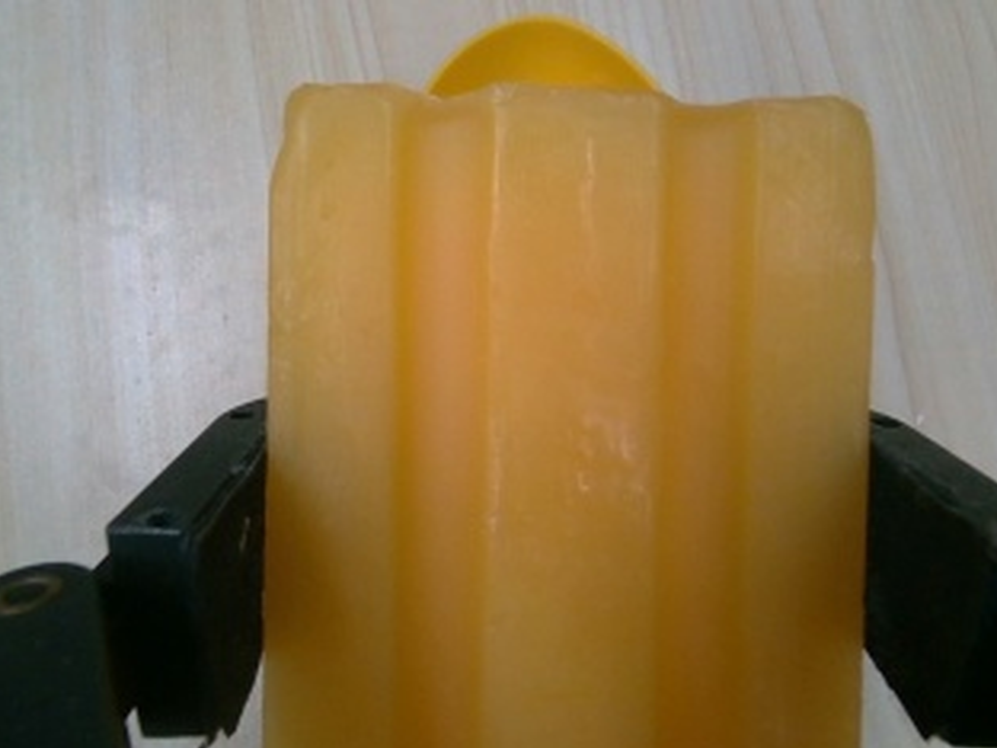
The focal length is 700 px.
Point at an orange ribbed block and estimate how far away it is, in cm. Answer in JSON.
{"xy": [573, 263], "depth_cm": 7.3}
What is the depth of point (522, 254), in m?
0.072
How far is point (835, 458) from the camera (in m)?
0.076
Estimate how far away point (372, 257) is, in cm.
7.6
